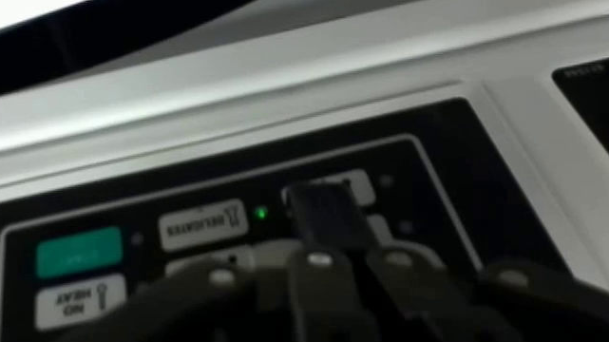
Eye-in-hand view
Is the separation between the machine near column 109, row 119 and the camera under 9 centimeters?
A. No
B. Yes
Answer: A
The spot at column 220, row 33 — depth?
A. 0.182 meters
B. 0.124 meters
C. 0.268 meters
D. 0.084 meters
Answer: C
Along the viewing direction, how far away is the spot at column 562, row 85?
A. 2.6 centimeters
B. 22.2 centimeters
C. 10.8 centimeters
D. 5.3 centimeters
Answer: B
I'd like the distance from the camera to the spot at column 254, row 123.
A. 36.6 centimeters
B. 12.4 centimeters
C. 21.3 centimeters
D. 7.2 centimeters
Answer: C
